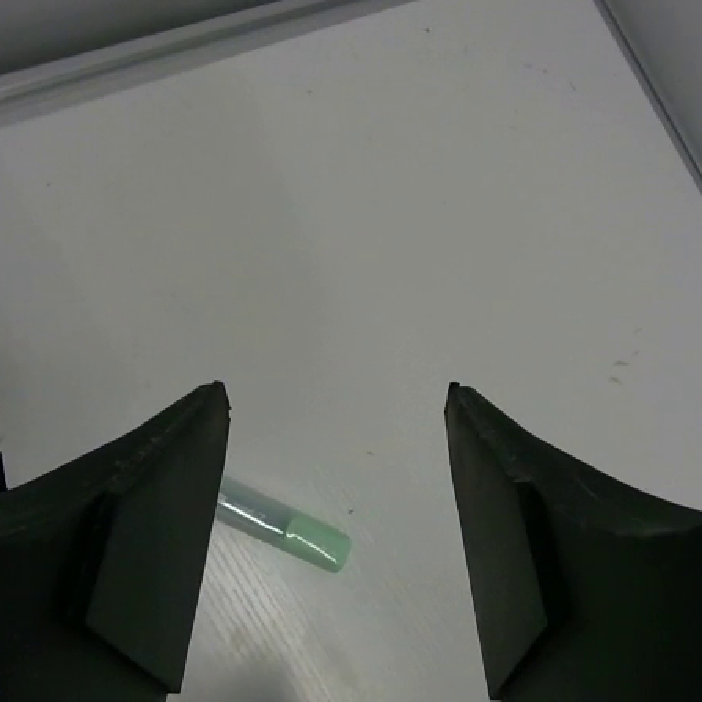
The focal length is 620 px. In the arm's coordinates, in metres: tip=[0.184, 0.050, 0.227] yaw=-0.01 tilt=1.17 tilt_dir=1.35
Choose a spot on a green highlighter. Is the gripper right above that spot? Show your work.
Green highlighter: pixel (247, 509)
Where the gripper would land: (167, 451)
Offset right in the image ≈ 0.046 m
Offset up in the image ≈ -0.033 m
Image right, in the arm's axes = (cos(yaw), sin(yaw)) = (cos(-0.01), sin(-0.01)) = (1.000, -0.010)
Image up, in the arm's axes = (-sin(yaw), cos(yaw)) = (0.010, 1.000)
Move = offset right · image right + offset up · image up = 0.046 · (1.000, -0.010) + (-0.033) · (0.010, 1.000) = (0.046, -0.033) m
New position = tip + move = (0.184, 0.050) + (0.046, -0.033) = (0.230, 0.017) m
Distance to move = √(0.046² + (-0.033)²) = 0.057 m
Lined up (within 0.02 m)? 0.057 ≥ 0.02, so no
